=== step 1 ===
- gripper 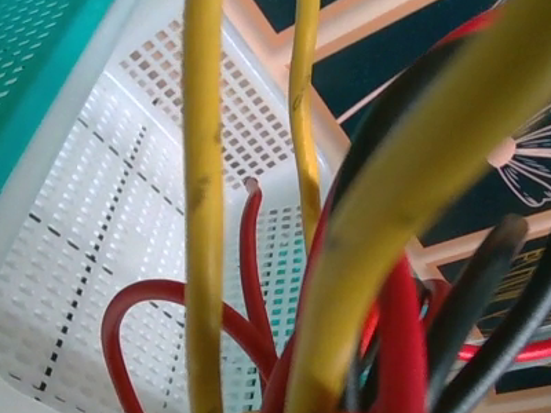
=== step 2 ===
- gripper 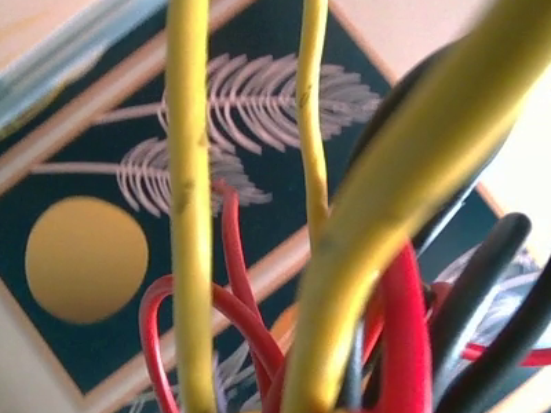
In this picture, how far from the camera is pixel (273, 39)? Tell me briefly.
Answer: 31.2 inches or so.
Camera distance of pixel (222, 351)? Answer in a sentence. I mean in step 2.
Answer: It's roughly 29.2 inches from the lens.
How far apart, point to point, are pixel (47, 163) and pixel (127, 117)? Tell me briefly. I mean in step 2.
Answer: 5.2 inches
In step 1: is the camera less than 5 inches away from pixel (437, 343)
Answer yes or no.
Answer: yes
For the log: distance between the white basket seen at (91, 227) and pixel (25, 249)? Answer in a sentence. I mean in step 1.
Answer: It's about 2.3 inches.
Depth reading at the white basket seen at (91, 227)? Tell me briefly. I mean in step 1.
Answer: Roughly 15.3 inches.
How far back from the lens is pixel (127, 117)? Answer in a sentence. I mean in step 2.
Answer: Pixel (127, 117) sits about 31.2 inches away.
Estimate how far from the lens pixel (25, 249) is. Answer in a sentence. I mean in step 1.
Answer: The depth is 13.3 inches.
